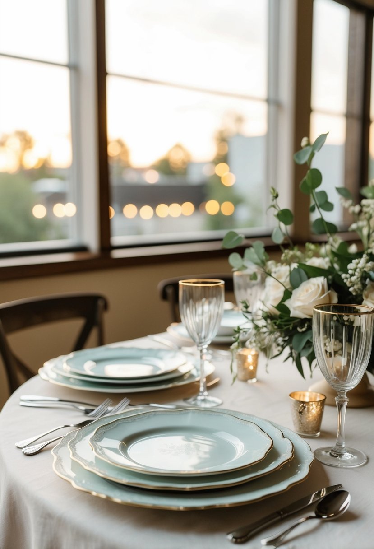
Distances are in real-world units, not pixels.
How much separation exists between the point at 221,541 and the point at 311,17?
3681 mm

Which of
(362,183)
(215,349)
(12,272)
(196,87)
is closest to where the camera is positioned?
(215,349)

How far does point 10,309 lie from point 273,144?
2.58 m

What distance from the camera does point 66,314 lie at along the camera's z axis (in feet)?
5.69

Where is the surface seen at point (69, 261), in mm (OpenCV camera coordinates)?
(-496, -56, 2334)

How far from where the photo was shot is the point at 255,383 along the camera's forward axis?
1.14 meters

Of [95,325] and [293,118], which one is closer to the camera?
[95,325]

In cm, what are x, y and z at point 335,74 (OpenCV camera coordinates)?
(111, -150, 413)

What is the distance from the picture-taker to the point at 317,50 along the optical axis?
3.94 meters

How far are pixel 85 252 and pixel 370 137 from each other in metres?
3.01

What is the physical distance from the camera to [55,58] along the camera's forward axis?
8.13 feet

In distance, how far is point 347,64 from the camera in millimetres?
4262

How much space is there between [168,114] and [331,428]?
94.4 inches

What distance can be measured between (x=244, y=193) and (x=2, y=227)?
1.67 meters

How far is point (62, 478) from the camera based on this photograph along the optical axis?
0.67 m

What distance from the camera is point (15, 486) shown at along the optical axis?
72cm

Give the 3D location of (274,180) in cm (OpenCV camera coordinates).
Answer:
(59, -63, 372)

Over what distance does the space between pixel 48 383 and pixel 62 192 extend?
1.60 meters

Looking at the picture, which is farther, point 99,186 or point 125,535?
point 99,186

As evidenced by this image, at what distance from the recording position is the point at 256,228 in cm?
359

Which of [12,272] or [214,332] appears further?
[12,272]

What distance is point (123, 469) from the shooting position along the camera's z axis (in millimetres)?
668

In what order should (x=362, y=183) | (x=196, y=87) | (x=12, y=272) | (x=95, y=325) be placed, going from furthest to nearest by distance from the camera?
(x=362, y=183) → (x=196, y=87) → (x=12, y=272) → (x=95, y=325)
